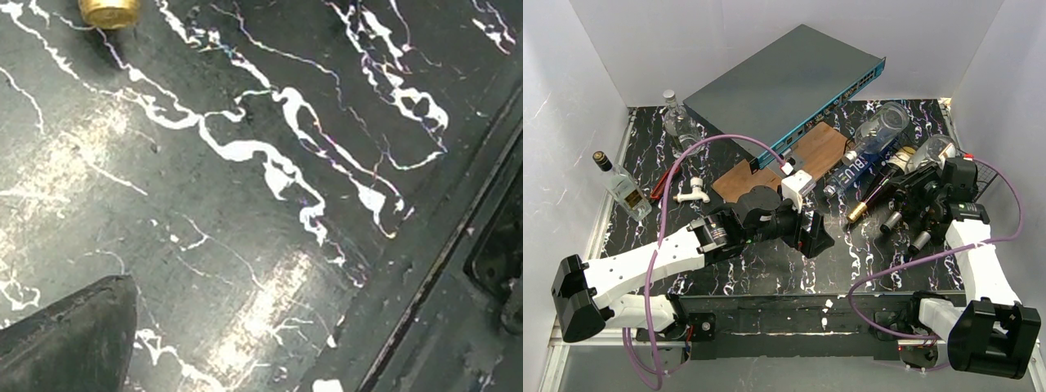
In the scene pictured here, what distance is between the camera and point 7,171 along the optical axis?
0.347 metres

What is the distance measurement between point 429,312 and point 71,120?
0.775 feet

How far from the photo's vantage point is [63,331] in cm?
11.7

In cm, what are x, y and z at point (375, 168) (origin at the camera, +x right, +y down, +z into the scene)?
(7.2, -1.7, 41.4)

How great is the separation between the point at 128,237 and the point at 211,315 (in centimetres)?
6.0

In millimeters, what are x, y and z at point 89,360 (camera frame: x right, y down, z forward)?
(-32, 31, 128)

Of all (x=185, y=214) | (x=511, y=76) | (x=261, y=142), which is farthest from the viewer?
(x=511, y=76)

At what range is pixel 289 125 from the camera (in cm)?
40.3

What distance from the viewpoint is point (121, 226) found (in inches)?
14.07

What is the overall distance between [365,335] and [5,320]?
0.634ft

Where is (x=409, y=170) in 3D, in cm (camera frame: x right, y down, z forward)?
(9.6, -1.7, 42.2)

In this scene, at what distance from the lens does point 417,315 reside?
0.402m

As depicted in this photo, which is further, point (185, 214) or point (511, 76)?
point (511, 76)

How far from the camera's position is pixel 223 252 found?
37.1cm

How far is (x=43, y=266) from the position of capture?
34.1cm

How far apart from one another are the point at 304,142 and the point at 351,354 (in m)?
0.129

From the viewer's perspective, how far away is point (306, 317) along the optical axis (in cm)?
37.7

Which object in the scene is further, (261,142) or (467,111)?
(467,111)

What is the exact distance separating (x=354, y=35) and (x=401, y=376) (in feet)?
0.714

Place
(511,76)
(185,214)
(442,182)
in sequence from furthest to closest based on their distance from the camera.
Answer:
(511,76), (442,182), (185,214)

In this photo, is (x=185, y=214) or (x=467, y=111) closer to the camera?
(x=185, y=214)

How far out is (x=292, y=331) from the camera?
1.222 feet

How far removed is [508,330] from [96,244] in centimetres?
25.9
